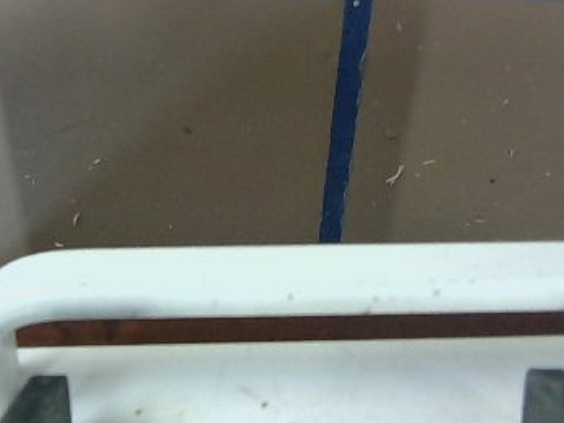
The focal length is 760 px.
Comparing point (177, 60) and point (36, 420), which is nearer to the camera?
point (36, 420)

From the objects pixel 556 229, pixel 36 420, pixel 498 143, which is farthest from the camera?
pixel 556 229

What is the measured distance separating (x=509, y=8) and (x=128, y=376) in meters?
0.194

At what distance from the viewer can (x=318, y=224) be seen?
0.328m

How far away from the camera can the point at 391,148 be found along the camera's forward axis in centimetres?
31.0

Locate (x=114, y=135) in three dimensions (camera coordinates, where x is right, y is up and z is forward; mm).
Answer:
(-67, 31, 300)

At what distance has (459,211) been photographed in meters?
0.328

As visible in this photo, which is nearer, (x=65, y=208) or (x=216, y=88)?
(x=216, y=88)

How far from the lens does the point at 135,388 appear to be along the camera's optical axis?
17.7 cm

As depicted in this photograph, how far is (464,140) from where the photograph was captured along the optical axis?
31.0 centimetres

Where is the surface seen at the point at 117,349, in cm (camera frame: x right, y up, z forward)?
(-4.1, -3.4, 18.5)

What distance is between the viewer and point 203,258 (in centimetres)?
15.8

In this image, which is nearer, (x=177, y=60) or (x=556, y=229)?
(x=177, y=60)

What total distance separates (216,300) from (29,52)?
173 mm

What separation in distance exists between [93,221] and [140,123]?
0.170 feet

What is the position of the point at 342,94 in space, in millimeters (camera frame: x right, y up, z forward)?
(23, 45, 296)

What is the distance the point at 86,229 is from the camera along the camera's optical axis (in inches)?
12.73

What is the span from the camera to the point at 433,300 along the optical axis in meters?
0.153

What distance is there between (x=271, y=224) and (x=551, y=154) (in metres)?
0.119

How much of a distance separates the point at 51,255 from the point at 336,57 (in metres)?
0.161

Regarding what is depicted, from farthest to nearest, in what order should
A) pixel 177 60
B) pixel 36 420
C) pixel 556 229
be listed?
pixel 556 229, pixel 177 60, pixel 36 420

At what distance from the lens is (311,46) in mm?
285

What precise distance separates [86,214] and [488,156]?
169mm
